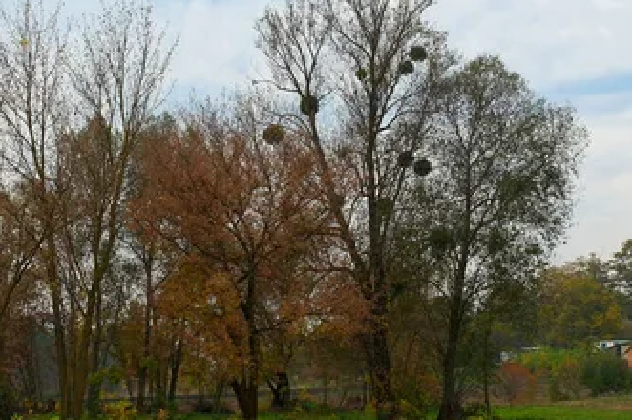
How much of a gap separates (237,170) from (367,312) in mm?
5862

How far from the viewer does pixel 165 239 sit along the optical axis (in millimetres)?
28077

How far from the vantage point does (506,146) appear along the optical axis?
3237cm

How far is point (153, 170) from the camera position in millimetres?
28152

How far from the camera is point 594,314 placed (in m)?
79.7

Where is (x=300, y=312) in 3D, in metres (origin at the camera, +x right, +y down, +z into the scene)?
(-0.47, 3.07, 27.09)

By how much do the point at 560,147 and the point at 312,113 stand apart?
904 cm

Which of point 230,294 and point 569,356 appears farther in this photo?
point 569,356

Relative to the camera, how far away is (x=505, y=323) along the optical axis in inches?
1398

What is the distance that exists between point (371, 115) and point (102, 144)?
9.40m

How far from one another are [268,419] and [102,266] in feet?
27.7

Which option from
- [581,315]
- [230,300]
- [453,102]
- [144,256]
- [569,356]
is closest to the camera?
[230,300]

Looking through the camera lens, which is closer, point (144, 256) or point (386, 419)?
point (386, 419)

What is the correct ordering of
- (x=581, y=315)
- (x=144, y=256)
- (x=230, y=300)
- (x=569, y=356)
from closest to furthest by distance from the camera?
(x=230, y=300), (x=144, y=256), (x=569, y=356), (x=581, y=315)

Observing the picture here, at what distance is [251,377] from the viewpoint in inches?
1091

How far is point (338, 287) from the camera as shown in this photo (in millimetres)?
28289

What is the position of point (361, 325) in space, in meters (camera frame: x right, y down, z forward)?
(1.40, 3.55, 27.81)

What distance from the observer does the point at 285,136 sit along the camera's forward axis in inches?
1183

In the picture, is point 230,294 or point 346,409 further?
point 346,409

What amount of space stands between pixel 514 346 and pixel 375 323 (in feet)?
119

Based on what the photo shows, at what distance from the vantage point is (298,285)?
28.3 m

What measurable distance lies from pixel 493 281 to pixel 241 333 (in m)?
11.0

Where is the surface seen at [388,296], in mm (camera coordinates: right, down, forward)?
(2491, 2991, 31193)
